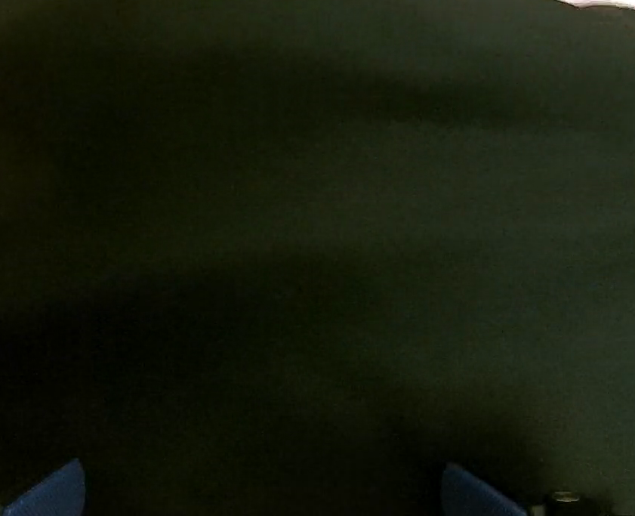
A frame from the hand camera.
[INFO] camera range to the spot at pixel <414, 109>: 176 mm
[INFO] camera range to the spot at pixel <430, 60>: 180 mm
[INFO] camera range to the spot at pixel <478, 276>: 163 mm
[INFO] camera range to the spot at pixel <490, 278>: 163 mm
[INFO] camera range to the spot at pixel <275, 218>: 166 mm
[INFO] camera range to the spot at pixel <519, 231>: 166 mm
